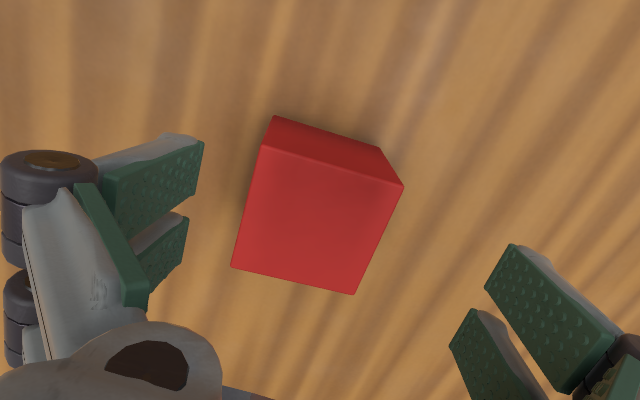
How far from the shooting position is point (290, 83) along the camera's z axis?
0.252 m

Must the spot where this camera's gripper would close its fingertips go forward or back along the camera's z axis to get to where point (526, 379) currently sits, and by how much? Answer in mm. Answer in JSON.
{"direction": "back", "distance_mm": 26}

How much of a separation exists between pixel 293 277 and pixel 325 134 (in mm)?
108

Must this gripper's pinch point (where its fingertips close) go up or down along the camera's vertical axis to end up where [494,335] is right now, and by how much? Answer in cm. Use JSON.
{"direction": "down", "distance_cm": 2.7}

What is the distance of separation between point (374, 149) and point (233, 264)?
0.134m

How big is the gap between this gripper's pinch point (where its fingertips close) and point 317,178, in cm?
8.0

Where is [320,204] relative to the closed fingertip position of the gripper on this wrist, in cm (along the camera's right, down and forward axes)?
(-0.6, -1.7, 8.0)

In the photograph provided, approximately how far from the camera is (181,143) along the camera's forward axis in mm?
105

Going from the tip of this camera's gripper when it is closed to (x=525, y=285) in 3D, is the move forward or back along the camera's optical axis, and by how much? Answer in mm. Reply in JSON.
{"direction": "back", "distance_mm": 20}

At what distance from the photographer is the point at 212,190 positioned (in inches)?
11.33

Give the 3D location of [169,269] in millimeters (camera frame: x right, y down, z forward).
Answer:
(-55, 25, 123)

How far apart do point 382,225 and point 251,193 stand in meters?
0.084

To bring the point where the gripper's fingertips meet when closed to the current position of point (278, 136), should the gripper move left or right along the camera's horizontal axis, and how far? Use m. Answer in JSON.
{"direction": "left", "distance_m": 0.033}

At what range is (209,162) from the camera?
0.277 meters

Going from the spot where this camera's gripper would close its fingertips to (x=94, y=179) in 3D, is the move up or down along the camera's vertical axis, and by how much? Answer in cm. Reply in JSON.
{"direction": "up", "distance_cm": 2.4}

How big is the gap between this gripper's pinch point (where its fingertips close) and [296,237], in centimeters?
9.3

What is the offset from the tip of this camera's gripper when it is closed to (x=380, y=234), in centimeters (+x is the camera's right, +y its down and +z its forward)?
(3.3, 0.3, 9.1)

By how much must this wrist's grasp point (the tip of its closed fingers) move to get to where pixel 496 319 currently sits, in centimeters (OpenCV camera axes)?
(6.0, 2.5, 0.0)

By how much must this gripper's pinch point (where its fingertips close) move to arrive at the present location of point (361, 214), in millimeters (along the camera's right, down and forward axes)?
(19, -11, 84)

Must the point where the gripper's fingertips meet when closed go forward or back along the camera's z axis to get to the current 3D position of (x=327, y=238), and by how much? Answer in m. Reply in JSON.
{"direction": "forward", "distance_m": 0.091}
